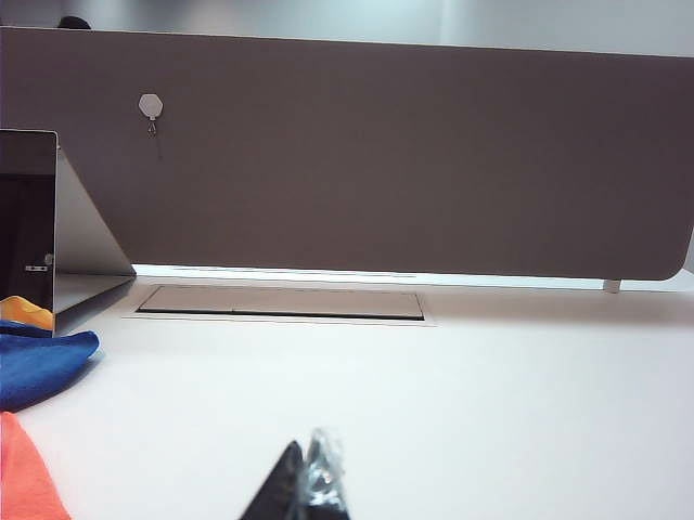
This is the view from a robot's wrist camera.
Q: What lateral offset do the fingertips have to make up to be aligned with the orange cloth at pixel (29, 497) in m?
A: 0.200 to the left
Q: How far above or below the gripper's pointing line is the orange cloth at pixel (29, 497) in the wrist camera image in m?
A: 0.212 down
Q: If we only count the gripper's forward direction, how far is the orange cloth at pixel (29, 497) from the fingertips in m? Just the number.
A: 0.120
